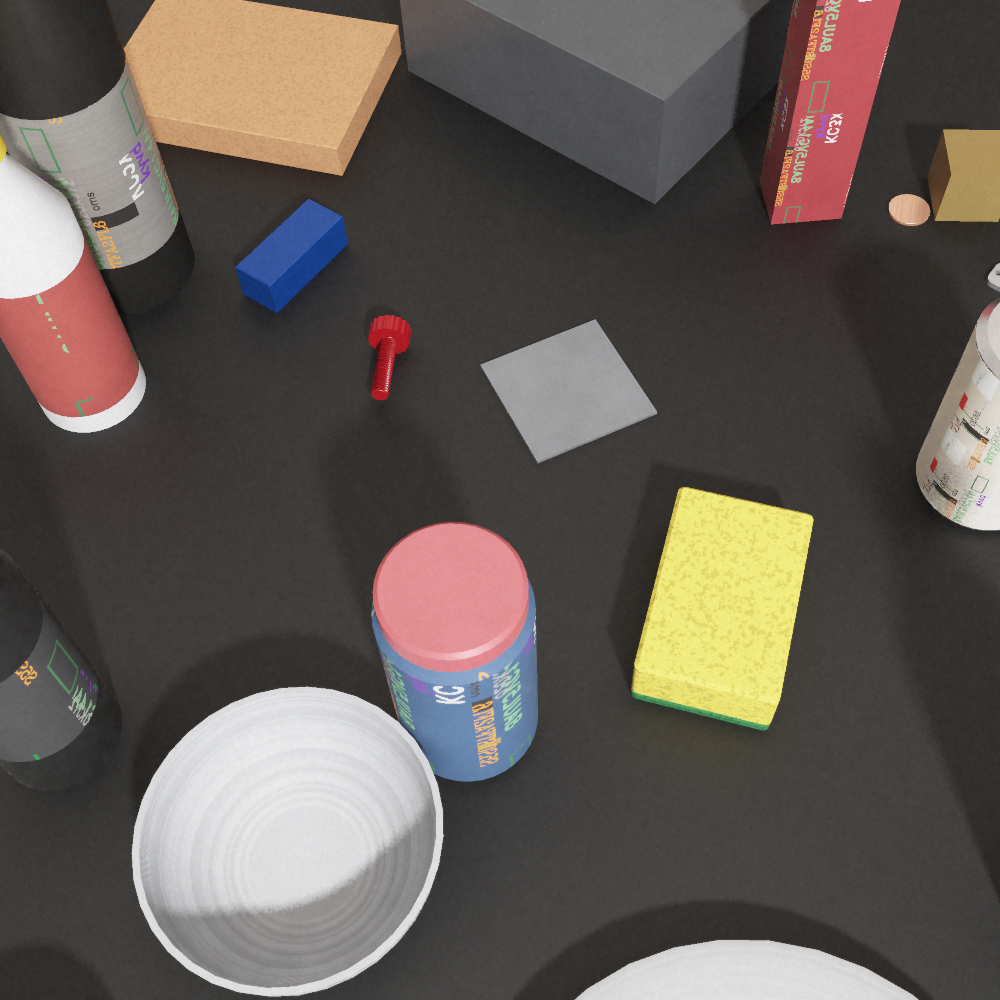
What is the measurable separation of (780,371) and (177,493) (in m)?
0.345

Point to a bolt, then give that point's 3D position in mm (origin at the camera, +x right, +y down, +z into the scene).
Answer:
[387,345], at (-64, -88, 725)

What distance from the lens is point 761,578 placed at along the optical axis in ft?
2.022

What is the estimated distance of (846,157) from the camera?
0.742 m

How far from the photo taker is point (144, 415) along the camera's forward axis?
72.5 cm

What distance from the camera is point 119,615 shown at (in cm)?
65.8

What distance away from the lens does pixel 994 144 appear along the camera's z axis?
76.1 centimetres

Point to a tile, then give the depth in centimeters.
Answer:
(567,390), 72.2 centimeters

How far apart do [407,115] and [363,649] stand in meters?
0.389

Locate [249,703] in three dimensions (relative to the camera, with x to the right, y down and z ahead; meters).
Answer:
(-0.114, 0.092, 0.577)

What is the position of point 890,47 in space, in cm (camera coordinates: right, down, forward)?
(26.6, -30.8, 86.6)

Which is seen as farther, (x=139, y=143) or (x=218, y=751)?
(x=139, y=143)

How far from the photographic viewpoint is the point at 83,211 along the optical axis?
0.692 meters

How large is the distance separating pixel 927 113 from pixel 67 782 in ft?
2.166

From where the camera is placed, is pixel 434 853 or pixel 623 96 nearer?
pixel 434 853

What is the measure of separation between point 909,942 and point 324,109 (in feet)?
1.944

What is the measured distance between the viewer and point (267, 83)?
833 millimetres

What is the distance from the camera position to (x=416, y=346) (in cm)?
74.5

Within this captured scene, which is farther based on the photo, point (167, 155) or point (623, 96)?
point (167, 155)
